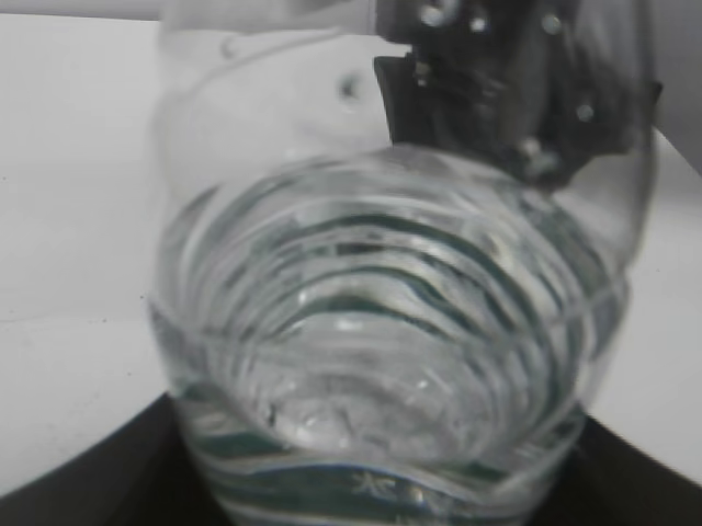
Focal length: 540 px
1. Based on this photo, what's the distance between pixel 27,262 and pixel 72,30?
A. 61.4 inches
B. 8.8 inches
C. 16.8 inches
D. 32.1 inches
B.
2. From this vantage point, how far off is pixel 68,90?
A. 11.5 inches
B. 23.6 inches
A.
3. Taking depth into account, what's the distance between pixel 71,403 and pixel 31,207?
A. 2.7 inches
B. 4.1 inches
B.
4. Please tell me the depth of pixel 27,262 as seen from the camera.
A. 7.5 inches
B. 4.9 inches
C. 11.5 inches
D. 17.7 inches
A.
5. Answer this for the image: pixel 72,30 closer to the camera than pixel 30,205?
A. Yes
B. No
B.
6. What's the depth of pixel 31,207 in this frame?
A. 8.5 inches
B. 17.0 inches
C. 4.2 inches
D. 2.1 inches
A.
